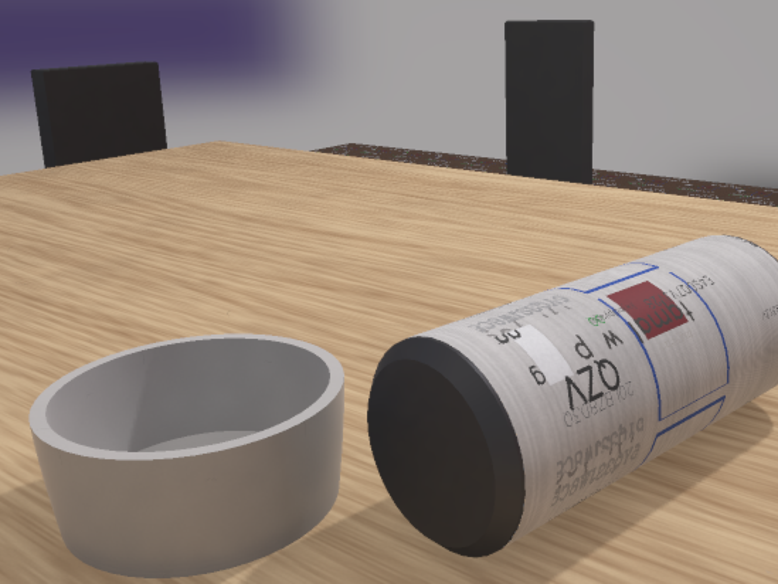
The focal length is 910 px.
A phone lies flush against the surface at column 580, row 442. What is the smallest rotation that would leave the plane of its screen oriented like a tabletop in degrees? 82
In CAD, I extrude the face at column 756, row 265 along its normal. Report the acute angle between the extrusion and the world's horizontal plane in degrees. 56
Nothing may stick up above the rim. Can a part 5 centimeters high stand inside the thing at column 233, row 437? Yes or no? no
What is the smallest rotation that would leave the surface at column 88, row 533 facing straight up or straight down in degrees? 83
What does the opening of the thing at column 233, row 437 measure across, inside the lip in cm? 7
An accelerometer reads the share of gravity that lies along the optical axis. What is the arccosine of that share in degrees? 72
